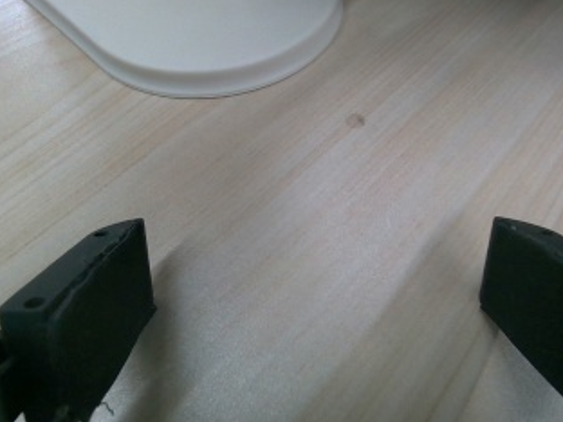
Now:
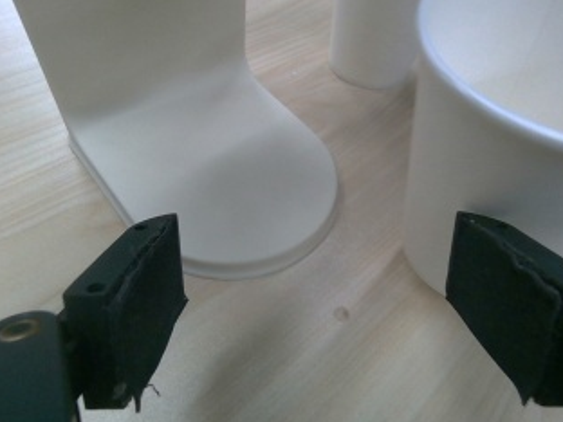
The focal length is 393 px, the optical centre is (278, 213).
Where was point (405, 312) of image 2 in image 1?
[435, 112]
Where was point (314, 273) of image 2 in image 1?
[319, 82]
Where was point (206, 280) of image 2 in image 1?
[189, 102]
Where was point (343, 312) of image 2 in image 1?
[358, 119]
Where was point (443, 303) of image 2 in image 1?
[482, 98]
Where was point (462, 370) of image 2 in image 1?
[512, 164]
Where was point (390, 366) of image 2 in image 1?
[422, 168]
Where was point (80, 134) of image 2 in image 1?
out of view
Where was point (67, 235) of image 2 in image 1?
[21, 75]
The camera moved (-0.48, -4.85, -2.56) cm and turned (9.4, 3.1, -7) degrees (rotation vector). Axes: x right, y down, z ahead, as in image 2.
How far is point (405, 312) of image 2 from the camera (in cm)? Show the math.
Same point in image 1: (435, 112)
Lens distortion: small
Without the rotation = (435, 112) rotated by (-9.4, -3.1, 7) degrees = (414, 197)
Parallax in y = 197 − 312 = -115 px
Pixels from centre = 197 − 213 = -16 px
Depth = (focal length × move down − pixels from centre × move ahead) ÷ parallax = (393 × (-4.85) − (-16) × (-2.56)) ÷ (-115) = (-1906.05 − 40.96) ÷ (-115) = -1947.01 ÷ (-115) = 16.9 cm
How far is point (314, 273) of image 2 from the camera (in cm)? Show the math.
Same point in image 1: (319, 82)
Lens distortion: small
Without the rotation = (319, 82) rotated by (-9.4, -3.1, 7) degrees = (308, 155)
Parallax in y = 155 − 273 = -118 px
Pixels from centre = 155 − 213 = -58 px
Depth = (focal length × move down − pixels from centre × move ahead) ÷ parallax = (393 × (-4.85) − (-58) × (-2.56)) ÷ (-118) = (-1906.05 − 148.48) ÷ (-118) = -2054.53 ÷ (-118) = 17.4 cm
